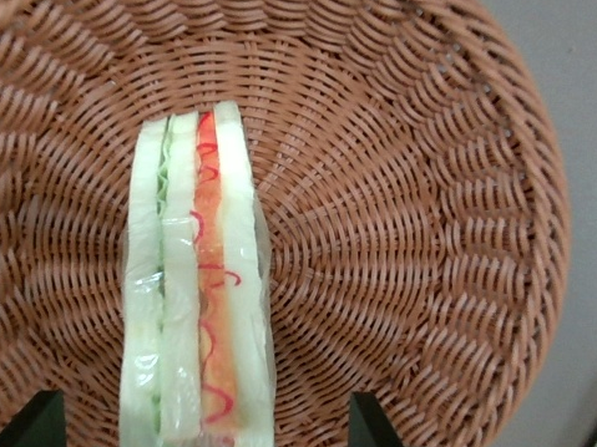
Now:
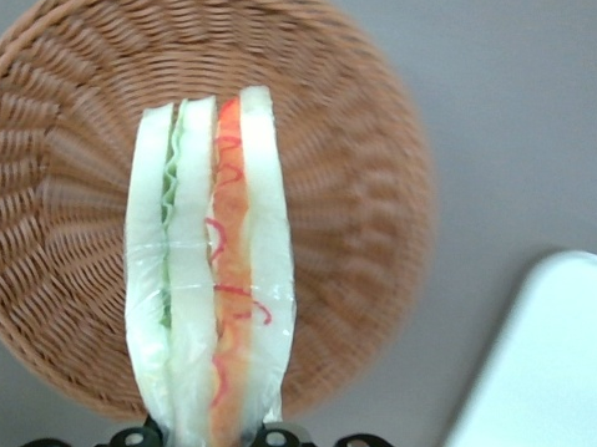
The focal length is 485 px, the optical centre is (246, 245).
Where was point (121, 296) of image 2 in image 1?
[124, 363]
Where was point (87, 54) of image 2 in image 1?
[106, 34]
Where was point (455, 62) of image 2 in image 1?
[574, 83]
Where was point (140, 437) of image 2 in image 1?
on the gripper
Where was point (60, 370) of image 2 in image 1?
out of view
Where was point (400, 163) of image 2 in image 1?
[526, 207]
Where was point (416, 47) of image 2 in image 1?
[528, 61]
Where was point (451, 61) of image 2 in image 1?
[570, 82]
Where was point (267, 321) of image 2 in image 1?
moved
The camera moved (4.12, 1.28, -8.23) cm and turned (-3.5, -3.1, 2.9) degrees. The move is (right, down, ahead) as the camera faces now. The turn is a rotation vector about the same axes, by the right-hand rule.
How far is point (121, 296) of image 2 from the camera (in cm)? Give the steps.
Match in image 1: (124, 363)
Lens distortion: small
Corrected for the turn = (124, 363) rotated by (3.5, 3.1, -2.9) degrees = (158, 336)
Disparity in y = 336 - 296 = 40 px
Pixels from centre = 336 - 245 = 91 px
Depth = (focal length * move down - pixels from centre * move ahead) / disparity = (485 * 1.28 - 91 * (-8.23)) / 40 = (620.8 - (-748.93)) / 40 = 1369.73 / 40 = 34.2 cm
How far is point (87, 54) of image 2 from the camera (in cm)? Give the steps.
Match in image 1: (106, 34)
Lens distortion: small
Corrected for the turn = (106, 34) rotated by (3.5, 3.1, -2.9) degrees = (119, 8)
Disparity in y = 8 - 54 = -46 px
Pixels from centre = 8 - 245 = -237 px
Depth = (focal length * move down - pixels from centre * move ahead) / disparity = (485 * 1.28 - (-237) * (-8.23)) / (-46) = (620.8 - 1950.51) / (-46) = -1329.71 / (-46) = 28.9 cm
